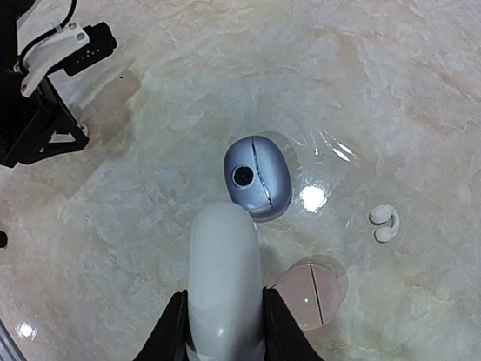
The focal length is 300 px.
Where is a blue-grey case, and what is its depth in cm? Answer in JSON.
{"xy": [258, 177], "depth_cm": 21.0}
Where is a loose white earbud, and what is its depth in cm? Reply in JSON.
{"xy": [385, 223], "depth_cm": 19.7}
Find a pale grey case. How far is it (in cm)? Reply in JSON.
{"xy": [223, 257], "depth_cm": 8.3}
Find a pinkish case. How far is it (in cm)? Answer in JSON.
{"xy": [314, 293], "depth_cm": 18.2}
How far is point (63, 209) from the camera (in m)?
0.29
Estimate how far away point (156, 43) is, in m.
0.32
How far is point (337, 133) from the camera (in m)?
0.23
